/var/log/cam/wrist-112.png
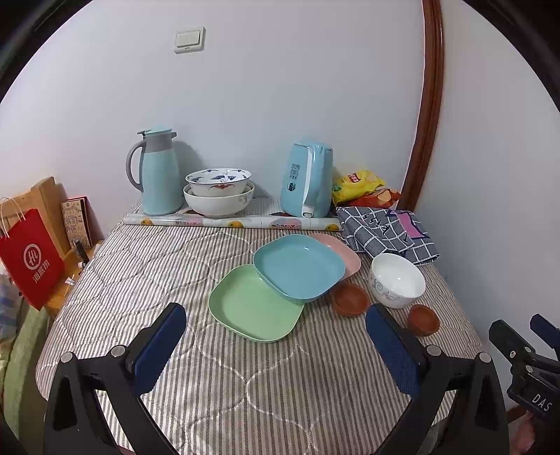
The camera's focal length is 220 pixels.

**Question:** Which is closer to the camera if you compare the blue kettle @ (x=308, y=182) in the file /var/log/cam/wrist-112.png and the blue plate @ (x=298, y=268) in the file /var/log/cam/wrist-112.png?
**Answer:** the blue plate

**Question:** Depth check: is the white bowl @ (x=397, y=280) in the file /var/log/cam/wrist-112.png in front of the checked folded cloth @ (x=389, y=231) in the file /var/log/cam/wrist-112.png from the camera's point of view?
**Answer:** yes

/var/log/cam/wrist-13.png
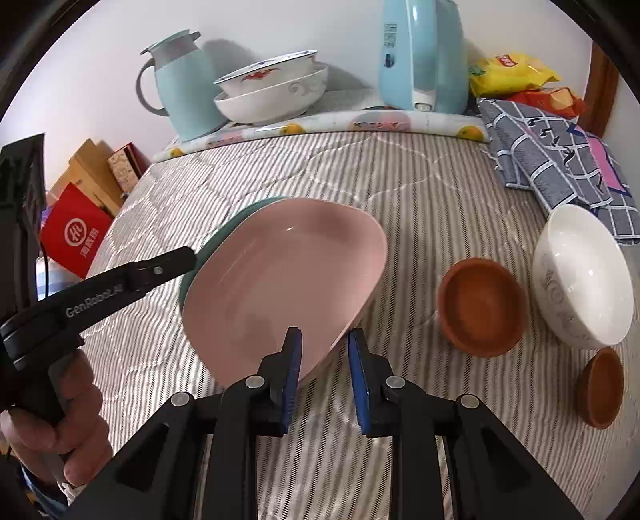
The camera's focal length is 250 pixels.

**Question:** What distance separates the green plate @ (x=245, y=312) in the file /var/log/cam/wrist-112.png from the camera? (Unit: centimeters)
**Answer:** ~33.4 cm

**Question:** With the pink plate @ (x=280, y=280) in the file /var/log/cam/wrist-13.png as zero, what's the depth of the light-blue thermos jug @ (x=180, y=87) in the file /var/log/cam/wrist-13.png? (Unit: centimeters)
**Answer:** ~8.9 cm

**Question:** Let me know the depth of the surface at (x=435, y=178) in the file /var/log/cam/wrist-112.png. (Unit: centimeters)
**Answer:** ~57.4 cm

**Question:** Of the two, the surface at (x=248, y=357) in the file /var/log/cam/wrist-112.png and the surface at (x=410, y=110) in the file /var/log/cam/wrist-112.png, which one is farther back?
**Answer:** the surface at (x=410, y=110) in the file /var/log/cam/wrist-112.png

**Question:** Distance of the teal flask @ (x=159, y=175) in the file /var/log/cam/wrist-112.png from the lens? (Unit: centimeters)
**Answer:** ~48.9 cm

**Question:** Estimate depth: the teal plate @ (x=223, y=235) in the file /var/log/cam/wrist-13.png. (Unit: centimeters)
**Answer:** ~20.0 cm

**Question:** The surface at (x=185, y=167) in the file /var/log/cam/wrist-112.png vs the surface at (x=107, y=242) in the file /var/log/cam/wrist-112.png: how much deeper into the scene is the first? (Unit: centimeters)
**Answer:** ~17.8 cm

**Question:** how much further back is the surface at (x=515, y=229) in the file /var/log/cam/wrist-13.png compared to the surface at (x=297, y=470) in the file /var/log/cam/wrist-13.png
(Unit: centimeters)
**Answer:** ~5.3 cm

